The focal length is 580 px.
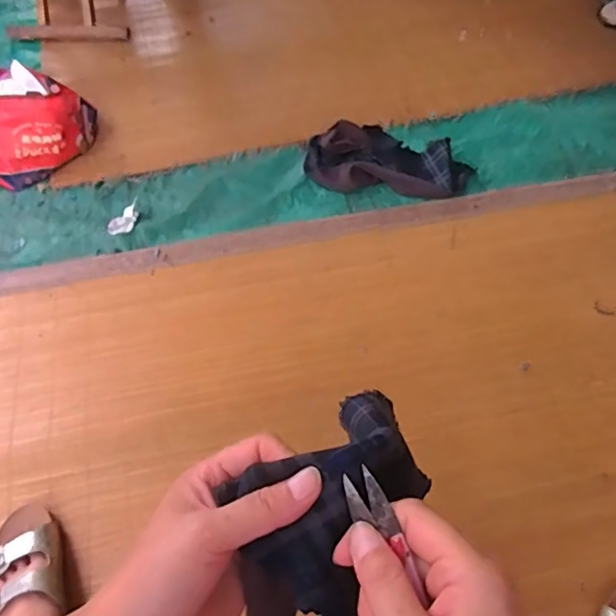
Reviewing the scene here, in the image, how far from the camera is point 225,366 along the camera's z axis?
105.5 centimetres

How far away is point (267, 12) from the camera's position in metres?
1.615

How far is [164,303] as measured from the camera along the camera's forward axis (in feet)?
3.627

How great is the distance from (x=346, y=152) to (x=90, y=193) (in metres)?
0.568

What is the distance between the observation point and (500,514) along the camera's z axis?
0.886m

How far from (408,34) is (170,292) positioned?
101.3 centimetres

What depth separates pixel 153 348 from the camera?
105.2 cm

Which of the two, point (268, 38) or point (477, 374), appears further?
point (268, 38)

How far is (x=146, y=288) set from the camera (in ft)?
3.687

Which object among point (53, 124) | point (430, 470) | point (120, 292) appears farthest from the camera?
point (53, 124)

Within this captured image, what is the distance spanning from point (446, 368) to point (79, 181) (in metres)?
0.916

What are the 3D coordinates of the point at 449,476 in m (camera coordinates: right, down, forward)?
(0.231, 0.274, 0.915)

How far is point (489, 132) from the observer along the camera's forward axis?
1386 mm

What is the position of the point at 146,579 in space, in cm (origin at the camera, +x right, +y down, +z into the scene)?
(-7.5, 12.6, 26.0)

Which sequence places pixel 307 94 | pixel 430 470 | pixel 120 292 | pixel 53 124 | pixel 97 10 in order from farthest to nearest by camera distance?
pixel 97 10, pixel 307 94, pixel 53 124, pixel 120 292, pixel 430 470

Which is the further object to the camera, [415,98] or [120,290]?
[415,98]

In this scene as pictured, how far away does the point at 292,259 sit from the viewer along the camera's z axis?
45.97 inches

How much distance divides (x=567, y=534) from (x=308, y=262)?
2.190 feet

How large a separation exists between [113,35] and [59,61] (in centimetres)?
17.1

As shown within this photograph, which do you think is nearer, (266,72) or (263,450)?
(263,450)

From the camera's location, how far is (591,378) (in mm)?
1003

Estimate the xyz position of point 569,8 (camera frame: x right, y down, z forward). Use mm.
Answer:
(728, -829, 1656)

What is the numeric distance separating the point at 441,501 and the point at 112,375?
0.601m
